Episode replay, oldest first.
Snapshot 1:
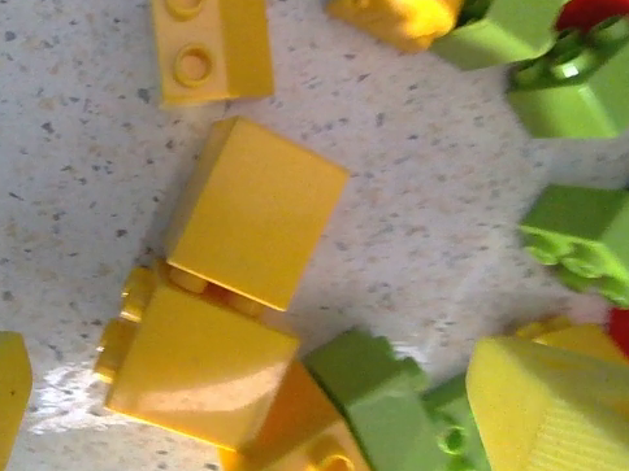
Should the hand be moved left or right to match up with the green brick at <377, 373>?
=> Right.
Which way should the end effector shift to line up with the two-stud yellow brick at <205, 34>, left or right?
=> Left.
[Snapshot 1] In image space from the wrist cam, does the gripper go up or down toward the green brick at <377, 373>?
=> Down.
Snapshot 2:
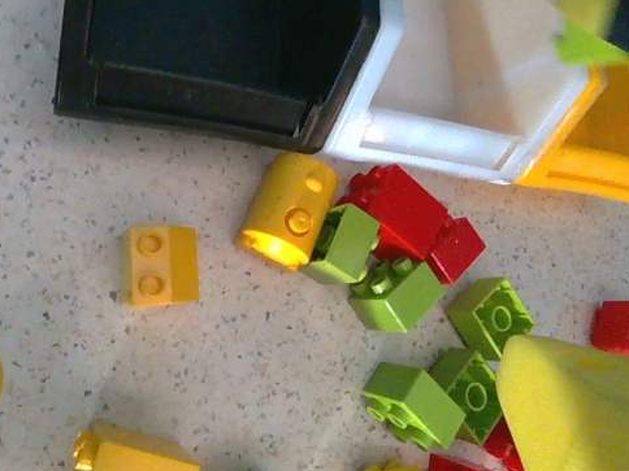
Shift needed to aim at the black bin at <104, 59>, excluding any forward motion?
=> 5.6 cm to the left, 2.4 cm up.
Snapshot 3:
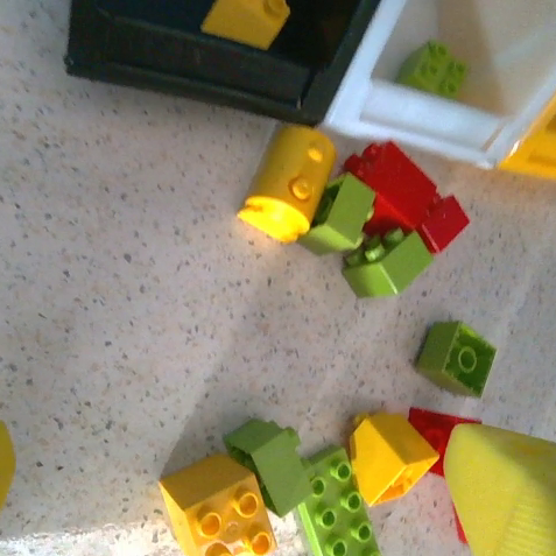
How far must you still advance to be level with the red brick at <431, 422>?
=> 11.8 cm.
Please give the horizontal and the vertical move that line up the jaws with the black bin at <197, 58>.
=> 1.4 cm to the left, 6.9 cm up.
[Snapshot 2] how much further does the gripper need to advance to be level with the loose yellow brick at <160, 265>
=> 9.4 cm.
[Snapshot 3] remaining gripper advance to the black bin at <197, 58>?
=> 14.5 cm.
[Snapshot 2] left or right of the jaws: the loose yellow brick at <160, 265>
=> Left.
